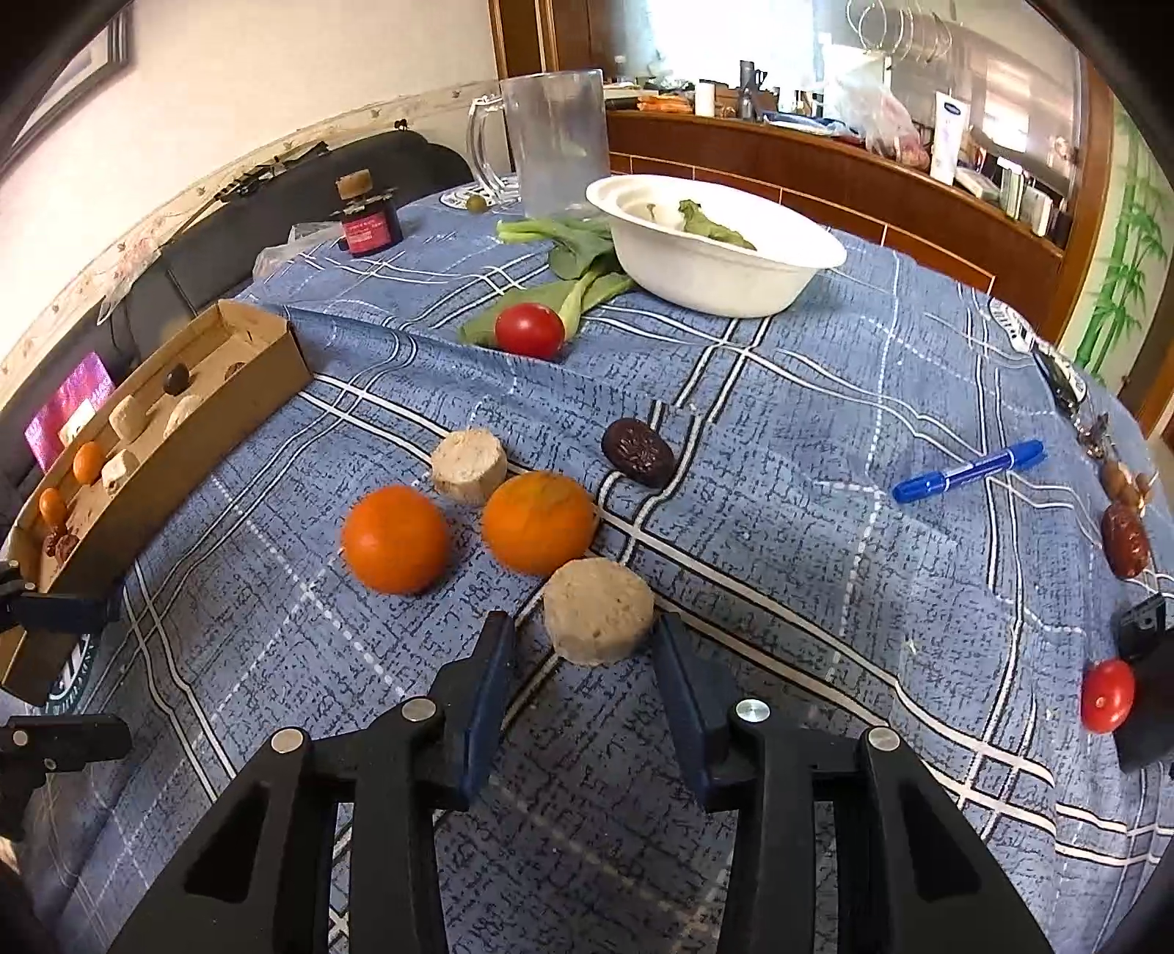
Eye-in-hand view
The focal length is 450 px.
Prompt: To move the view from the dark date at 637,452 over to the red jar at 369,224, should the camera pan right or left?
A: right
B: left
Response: B

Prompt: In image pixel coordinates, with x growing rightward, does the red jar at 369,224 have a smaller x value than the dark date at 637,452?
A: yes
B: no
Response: A

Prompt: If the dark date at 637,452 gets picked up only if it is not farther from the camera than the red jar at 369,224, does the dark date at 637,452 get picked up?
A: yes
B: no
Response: A

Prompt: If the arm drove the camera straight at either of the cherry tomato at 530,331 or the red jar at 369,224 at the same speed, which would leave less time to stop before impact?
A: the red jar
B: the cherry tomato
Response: B

